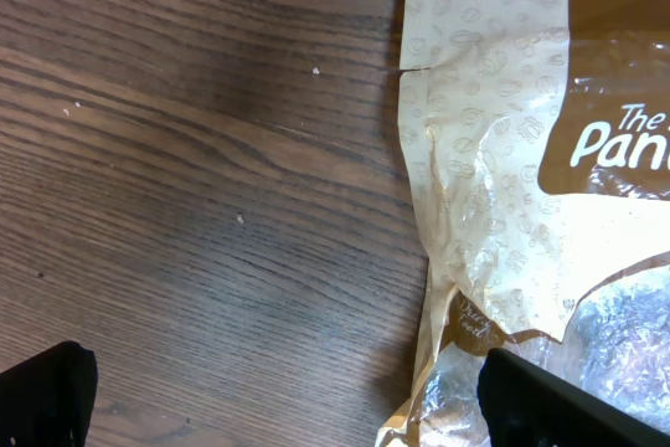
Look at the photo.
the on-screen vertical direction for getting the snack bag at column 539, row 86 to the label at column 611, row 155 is down
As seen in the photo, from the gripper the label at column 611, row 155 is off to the right.
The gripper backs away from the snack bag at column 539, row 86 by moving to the left.
